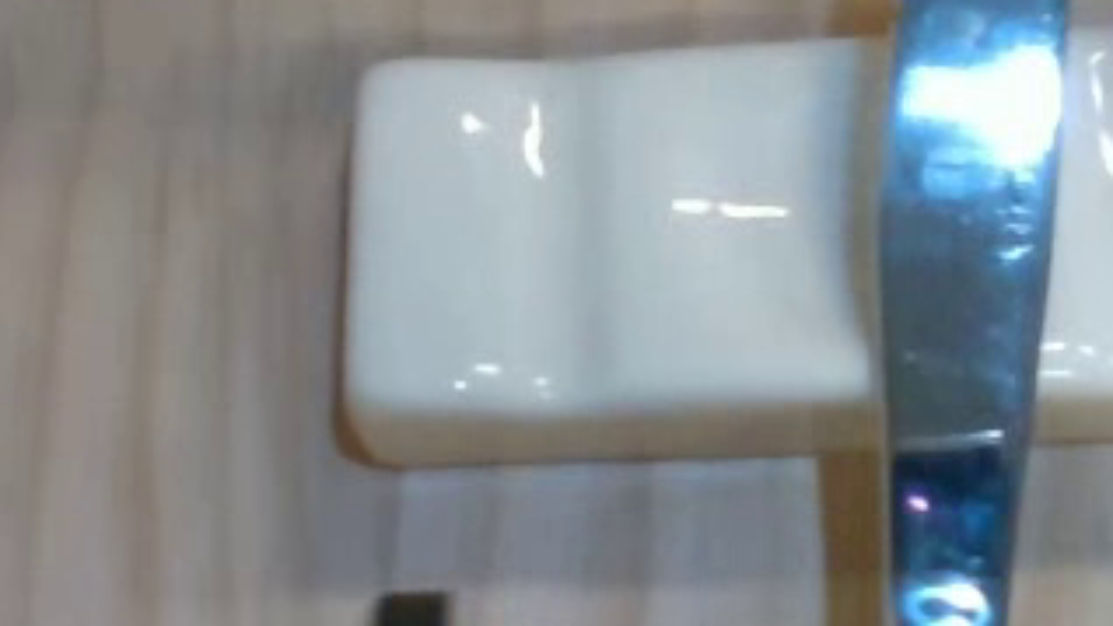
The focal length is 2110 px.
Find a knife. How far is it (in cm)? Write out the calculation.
Location: (967, 194)
Edge pixels: (876, 235), (1047, 249)
Size in the image = sqrt((1047 - 876)^2 + (249 - 235)^2) = 172 px
True size: about 1.7 cm
Distance = focal length * true size / size in the image = 2110 * 1.7 / 172 = 20.9 cm
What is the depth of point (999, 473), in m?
0.21
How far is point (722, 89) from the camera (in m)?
0.23
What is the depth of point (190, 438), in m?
0.24
